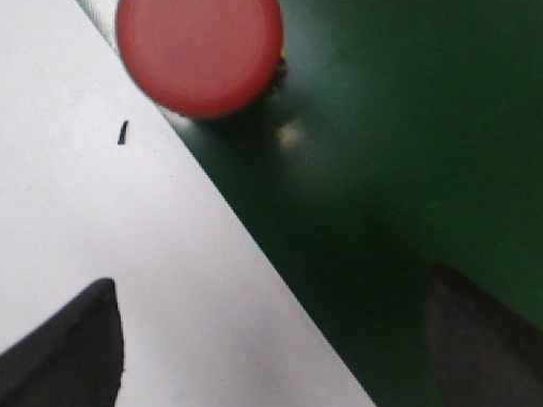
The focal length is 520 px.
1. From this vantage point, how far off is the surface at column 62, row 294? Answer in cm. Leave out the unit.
27.1
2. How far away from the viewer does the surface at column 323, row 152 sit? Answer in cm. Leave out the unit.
19.5
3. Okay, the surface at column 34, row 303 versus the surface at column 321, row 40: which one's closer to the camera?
surface at column 321, row 40
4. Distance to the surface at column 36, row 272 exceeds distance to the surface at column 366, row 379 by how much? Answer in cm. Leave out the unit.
5.8
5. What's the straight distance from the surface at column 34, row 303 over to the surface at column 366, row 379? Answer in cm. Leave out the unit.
16.9
